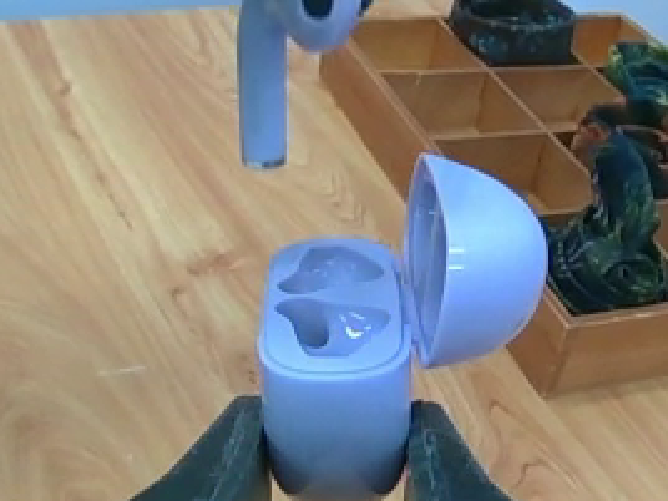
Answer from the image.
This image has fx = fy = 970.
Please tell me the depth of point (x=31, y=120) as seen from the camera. The camera sees point (x=31, y=120) at a depth of 25.1 inches.
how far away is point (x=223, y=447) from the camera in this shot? The picture puts point (x=223, y=447) at a depth of 4.8 inches.
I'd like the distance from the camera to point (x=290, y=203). The picture puts point (x=290, y=203) at a depth of 23.6 inches.
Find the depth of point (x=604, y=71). Looking through the camera, point (x=604, y=71) is about 27.7 inches away.
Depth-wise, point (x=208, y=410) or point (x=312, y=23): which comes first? Point (x=208, y=410) and point (x=312, y=23) differ in depth, and the closer of them is point (x=312, y=23).
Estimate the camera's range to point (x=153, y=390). Point (x=153, y=390) has a depth from the camera of 18.0 inches.
